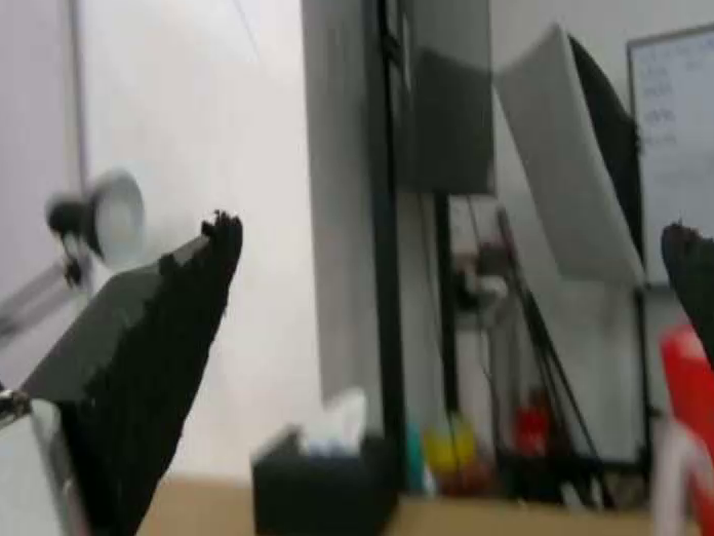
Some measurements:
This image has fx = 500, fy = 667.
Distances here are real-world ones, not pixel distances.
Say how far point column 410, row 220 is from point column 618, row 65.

About 6.2 feet apart.

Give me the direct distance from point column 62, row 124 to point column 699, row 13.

My estimate is 8.9 feet.

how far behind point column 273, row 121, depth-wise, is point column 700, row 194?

Around 4.2 feet deeper.

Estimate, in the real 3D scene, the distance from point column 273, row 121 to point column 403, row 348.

Close to 1.5 feet.

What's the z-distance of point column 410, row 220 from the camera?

4.0 feet or so.

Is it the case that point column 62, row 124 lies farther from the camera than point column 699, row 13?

No.

